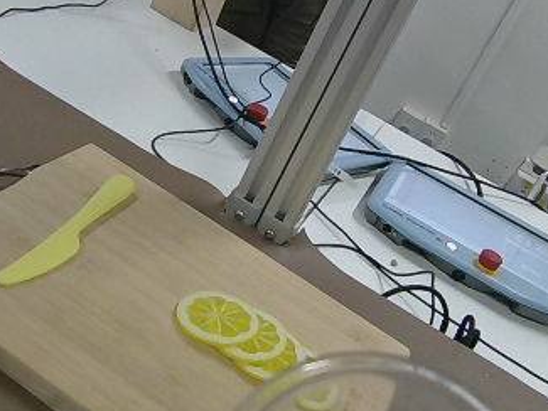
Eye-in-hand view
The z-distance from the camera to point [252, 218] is 70.4 centimetres.
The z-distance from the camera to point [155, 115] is 105.2 centimetres.
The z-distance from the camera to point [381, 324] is 67.9 centimetres.
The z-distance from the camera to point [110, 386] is 48.8 centimetres.
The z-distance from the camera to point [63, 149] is 70.0 centimetres.
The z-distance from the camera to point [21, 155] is 66.8 centimetres.
